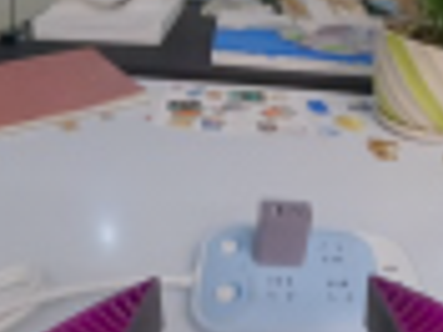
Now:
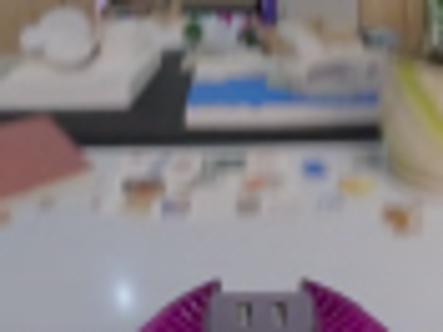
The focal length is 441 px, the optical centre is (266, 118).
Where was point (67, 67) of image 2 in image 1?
[104, 6]
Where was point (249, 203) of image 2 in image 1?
[267, 125]
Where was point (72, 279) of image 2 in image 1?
[139, 168]
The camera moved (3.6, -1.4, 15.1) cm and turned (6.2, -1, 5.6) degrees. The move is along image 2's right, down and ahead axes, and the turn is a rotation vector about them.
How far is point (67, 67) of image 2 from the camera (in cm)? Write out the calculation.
Match in image 1: (104, 6)
Lens distortion: too large to triangulate
Estimated depth ≈ 91.2 cm
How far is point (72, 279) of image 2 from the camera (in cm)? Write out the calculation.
Match in image 1: (139, 168)
Lens distortion: too large to triangulate
Estimated depth ≈ 33.3 cm
